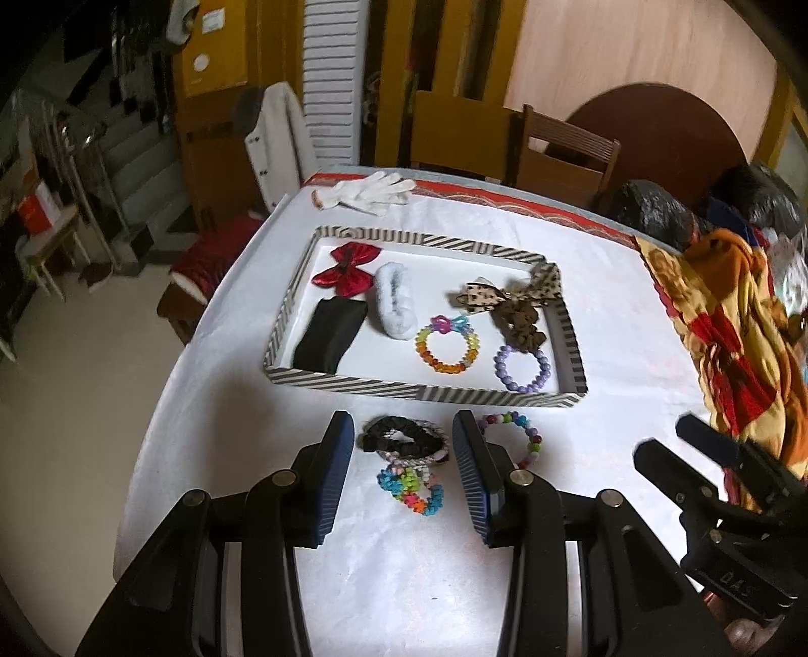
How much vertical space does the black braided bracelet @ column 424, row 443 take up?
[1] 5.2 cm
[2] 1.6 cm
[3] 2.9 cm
2
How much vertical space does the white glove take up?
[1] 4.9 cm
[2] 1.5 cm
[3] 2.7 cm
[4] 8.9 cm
2
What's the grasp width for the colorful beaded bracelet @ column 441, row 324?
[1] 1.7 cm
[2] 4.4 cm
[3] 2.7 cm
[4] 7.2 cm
4
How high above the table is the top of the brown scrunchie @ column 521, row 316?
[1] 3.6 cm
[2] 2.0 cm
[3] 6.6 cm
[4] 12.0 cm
1
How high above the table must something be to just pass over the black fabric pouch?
3.2 cm
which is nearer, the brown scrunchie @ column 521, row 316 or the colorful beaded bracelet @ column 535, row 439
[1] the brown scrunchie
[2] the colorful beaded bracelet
2
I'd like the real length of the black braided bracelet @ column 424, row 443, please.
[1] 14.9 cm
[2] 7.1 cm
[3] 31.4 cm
2
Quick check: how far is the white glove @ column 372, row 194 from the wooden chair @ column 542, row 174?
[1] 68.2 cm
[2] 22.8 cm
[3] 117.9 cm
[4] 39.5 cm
1
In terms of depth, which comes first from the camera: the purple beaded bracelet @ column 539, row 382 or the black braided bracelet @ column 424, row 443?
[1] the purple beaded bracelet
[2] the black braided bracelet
2
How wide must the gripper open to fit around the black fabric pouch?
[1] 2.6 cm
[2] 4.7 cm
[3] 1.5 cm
2
